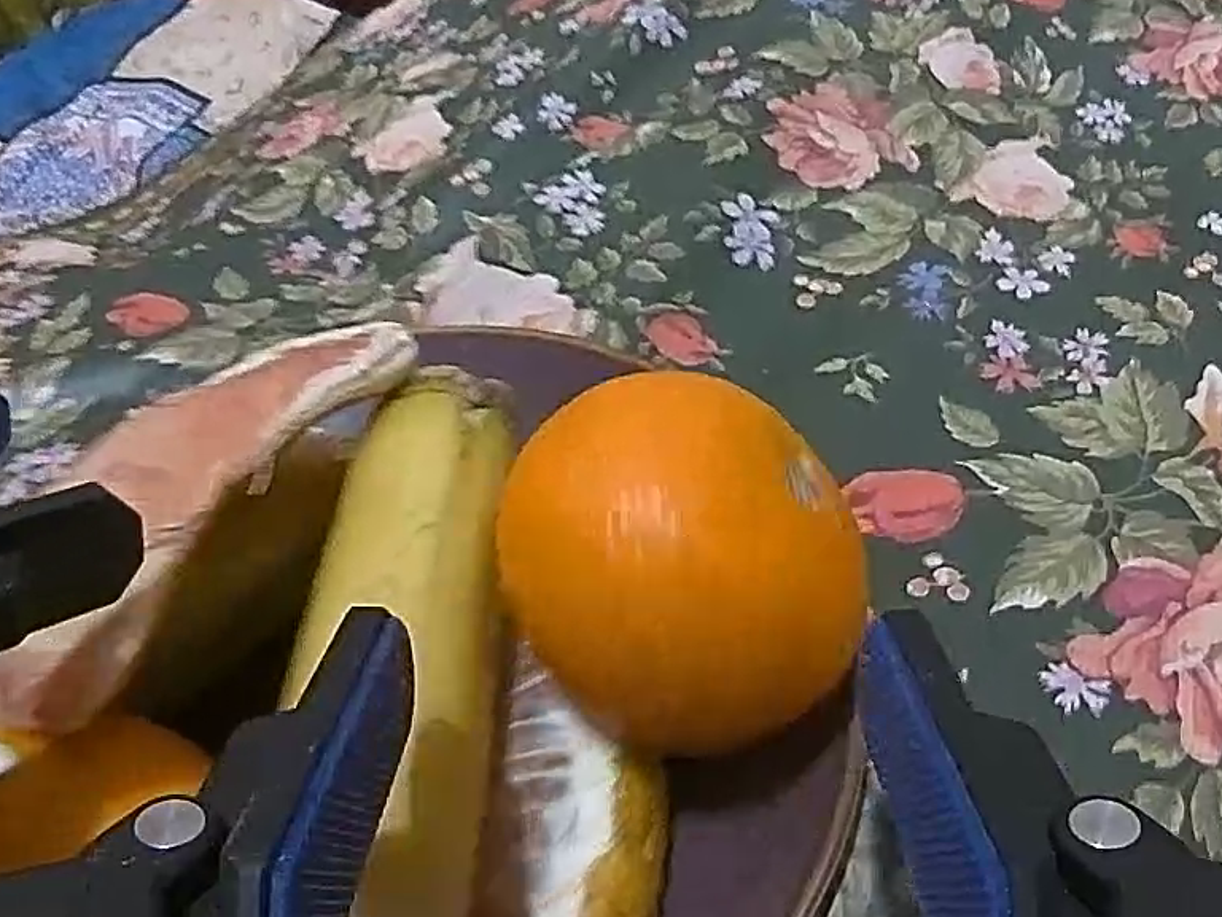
The real-world width of the large orange at x=678, y=550 is close to 53mm.
Measured from the camera, the dark plate at x=758, y=844 is 147mm away.
The large orange at x=678, y=550 appears at a camera distance of 139mm.
